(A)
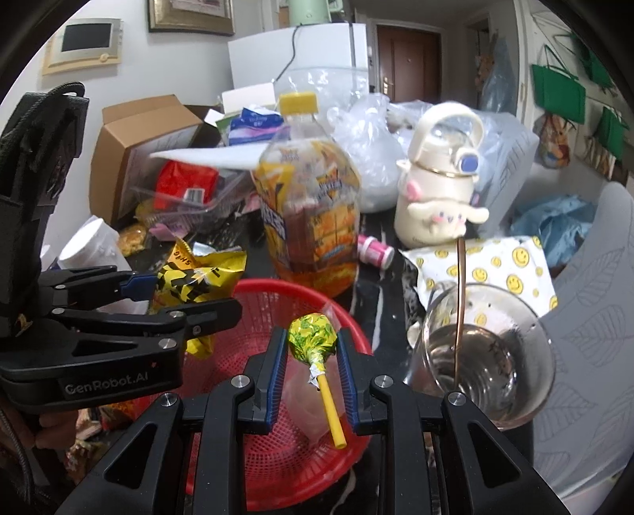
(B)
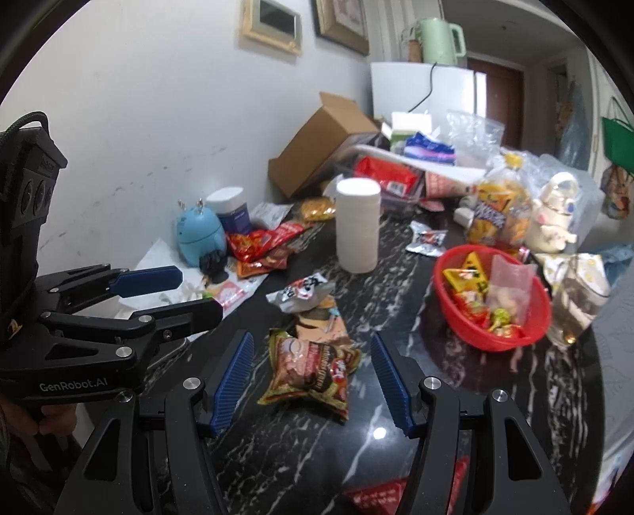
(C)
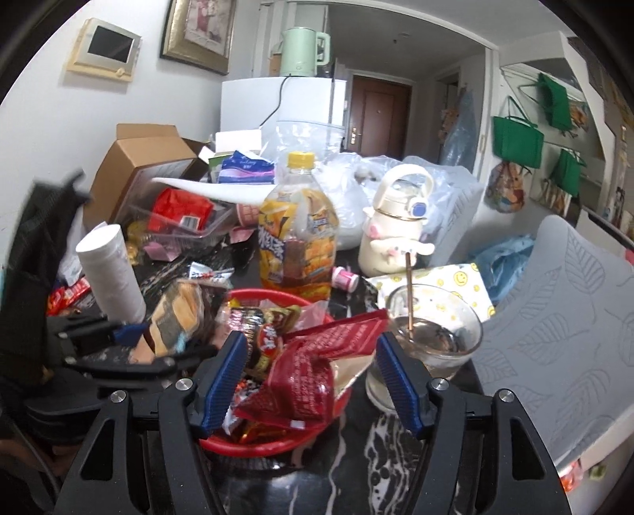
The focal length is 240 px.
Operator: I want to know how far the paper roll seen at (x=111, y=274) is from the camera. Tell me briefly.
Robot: Depth: 215 mm.
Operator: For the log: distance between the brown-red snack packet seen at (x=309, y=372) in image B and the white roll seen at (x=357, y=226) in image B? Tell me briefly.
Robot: Somewhere around 210 mm.
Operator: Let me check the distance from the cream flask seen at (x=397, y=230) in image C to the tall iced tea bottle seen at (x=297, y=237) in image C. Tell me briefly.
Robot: About 163 mm apart.
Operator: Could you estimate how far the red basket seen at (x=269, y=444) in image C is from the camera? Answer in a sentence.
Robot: I'd say 130 mm.
